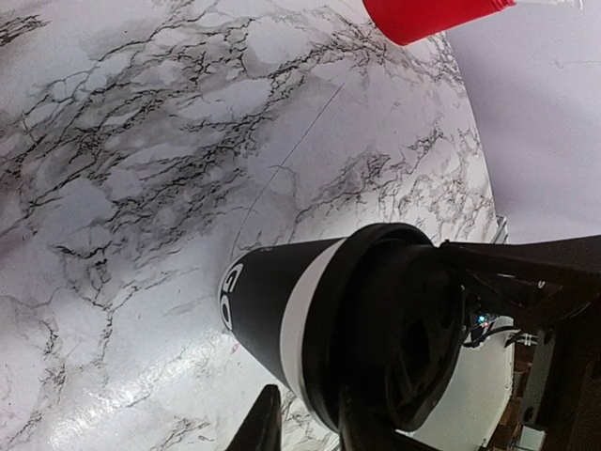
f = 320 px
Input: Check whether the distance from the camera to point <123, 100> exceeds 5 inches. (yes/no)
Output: yes
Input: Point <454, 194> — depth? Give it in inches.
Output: roughly 15.7 inches
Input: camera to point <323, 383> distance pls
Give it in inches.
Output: roughly 3.6 inches
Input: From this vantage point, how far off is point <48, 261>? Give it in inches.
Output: roughly 5.0 inches
